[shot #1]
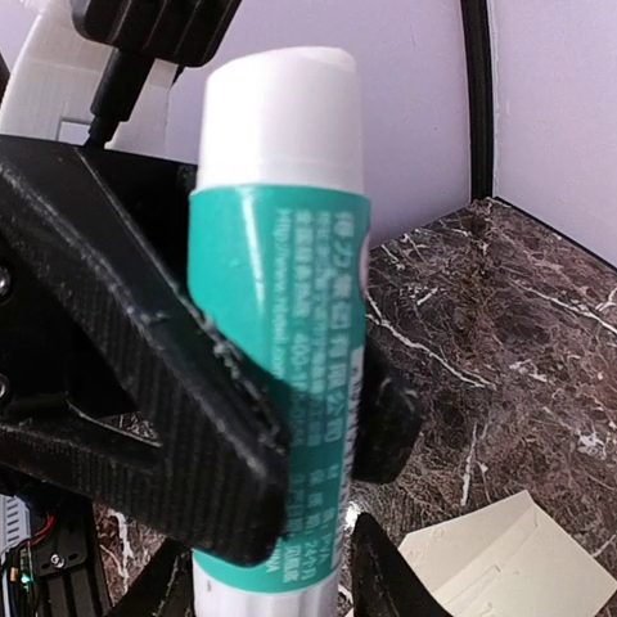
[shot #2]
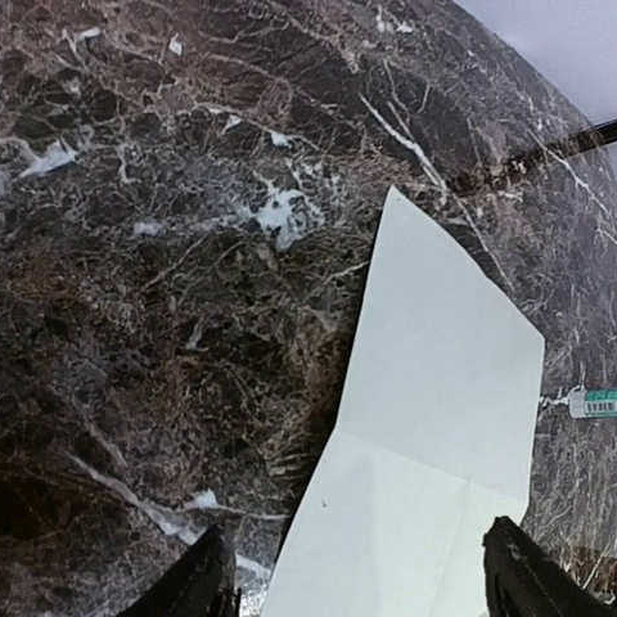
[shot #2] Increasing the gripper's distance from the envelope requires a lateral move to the left.
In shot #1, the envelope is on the right.
